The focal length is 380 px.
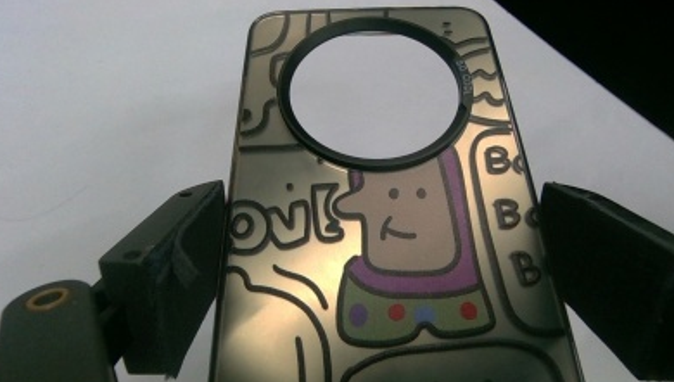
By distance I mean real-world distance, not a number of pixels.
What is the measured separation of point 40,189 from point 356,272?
142mm

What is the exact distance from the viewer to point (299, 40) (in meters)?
0.111

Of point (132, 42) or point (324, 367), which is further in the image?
point (132, 42)

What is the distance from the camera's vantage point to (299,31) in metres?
0.113

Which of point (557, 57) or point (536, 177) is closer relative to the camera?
point (536, 177)

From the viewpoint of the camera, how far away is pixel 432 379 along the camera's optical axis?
7.1cm

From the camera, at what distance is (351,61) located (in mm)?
271

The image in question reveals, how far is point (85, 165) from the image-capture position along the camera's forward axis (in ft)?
0.532

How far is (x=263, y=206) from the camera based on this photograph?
0.292 ft

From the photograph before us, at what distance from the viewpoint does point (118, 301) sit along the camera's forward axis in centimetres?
6.4

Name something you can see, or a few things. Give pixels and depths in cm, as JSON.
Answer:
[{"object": "case", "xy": [391, 275], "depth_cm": 8.1}]

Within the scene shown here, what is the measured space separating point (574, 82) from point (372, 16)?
34.8 cm

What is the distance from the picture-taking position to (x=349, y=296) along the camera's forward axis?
0.260 ft

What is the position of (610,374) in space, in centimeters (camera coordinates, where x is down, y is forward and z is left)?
(9.2, 18.4, -13.8)

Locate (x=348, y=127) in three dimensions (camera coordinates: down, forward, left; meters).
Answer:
(-0.039, 0.229, -0.007)

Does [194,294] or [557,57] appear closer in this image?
[194,294]

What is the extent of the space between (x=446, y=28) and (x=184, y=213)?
0.090m
